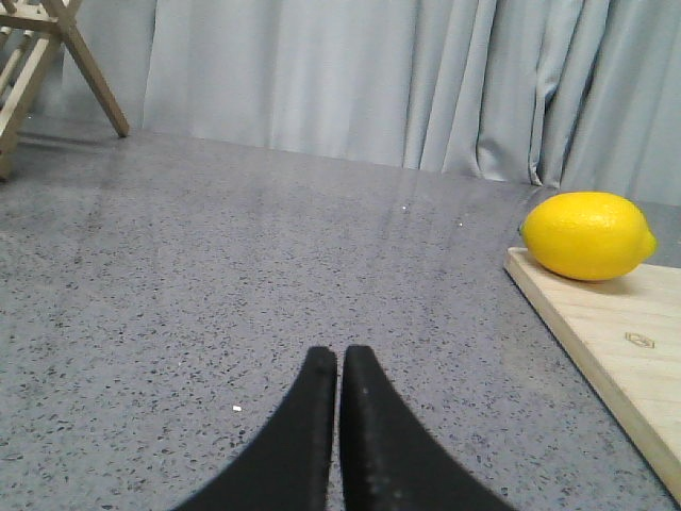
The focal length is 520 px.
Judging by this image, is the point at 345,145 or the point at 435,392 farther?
the point at 345,145

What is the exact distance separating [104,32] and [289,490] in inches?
30.65

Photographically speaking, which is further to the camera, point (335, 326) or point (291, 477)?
point (335, 326)

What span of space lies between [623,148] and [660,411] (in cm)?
62.7

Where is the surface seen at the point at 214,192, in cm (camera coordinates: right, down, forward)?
(-13.0, -4.3, 54.0)

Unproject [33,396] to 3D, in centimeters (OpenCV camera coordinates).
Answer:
(-13.6, 7.2, 23.5)

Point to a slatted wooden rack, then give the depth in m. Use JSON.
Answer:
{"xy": [43, 53], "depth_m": 0.500}

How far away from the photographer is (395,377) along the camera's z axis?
11.18 inches

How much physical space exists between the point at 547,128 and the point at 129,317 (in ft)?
2.093

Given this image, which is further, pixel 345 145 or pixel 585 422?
pixel 345 145

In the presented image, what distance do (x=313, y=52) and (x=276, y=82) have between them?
0.067m

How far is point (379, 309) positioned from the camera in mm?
353

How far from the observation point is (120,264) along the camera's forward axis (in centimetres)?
36.3

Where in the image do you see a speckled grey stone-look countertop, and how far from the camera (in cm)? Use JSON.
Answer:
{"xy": [213, 277], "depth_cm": 36.4}

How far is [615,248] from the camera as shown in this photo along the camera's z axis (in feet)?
1.198

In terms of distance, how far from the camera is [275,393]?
258mm

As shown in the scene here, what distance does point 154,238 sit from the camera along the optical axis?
0.412m

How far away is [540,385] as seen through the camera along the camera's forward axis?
0.296m

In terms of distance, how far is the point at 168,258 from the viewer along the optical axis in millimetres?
383

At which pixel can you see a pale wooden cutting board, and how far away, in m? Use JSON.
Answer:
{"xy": [607, 341], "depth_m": 0.315}
